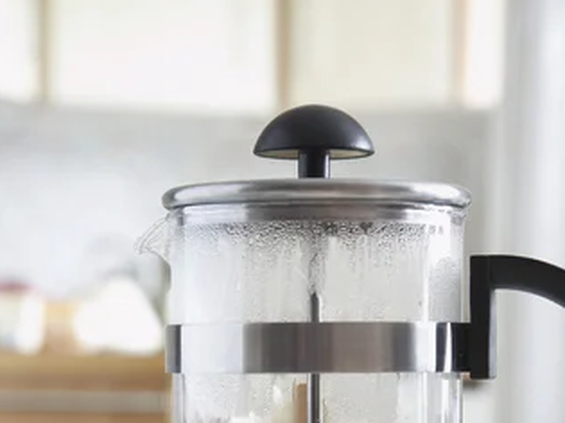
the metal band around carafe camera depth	0.903 m
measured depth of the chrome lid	0.900 m
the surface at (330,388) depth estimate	0.924 m
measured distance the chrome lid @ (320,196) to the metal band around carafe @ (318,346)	0.051 m
